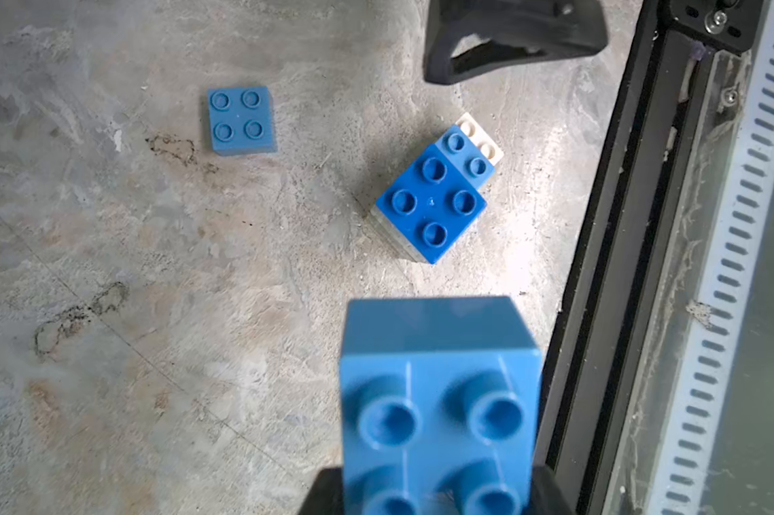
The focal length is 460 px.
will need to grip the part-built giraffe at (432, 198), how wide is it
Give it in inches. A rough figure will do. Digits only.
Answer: 2
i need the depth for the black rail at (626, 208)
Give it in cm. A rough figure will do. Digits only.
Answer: 31
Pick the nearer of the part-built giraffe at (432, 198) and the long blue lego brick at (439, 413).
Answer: long blue lego brick
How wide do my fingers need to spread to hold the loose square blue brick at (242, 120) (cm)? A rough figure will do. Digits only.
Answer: 4
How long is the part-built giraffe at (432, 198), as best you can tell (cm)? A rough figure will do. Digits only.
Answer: 9
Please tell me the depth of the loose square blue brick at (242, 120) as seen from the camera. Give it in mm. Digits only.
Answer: 253
